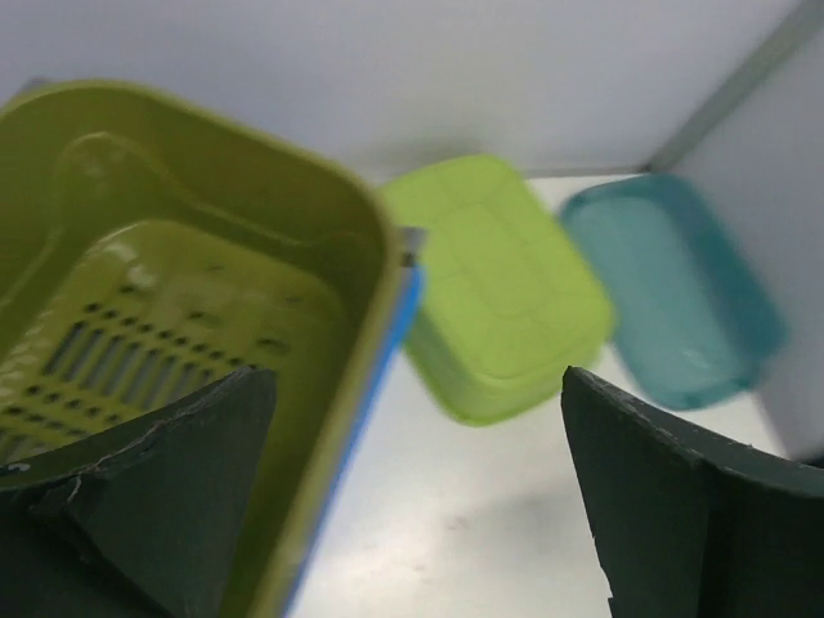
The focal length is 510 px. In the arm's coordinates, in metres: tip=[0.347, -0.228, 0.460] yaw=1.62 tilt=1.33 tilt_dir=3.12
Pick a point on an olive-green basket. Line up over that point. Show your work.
Olive-green basket: at (182, 247)
Going straight down, the gripper lands at: (344, 461)
Offset right in the image: about -0.145 m
Offset up in the image: about 0.201 m
Image right, in the arm's axes = (cos(yaw), sin(yaw)) = (cos(1.62), sin(1.62)) = (-0.049, 0.999)
Image up, in the arm's axes = (-sin(yaw), cos(yaw)) = (-0.999, -0.049)
Move = offset right * image right + offset up * image up = -0.145 * (-0.049, 0.999) + 0.201 * (-0.999, -0.049) = (-0.194, -0.155) m
Target = tip + move = (0.347, -0.228) + (-0.194, -0.155) = (0.153, -0.383) m
Distance to move = sqrt((-0.194)^2 + (-0.155)^2) = 0.248 m
Lined up before the move (within 0.02 m)? 0.248 >= 0.02, so no
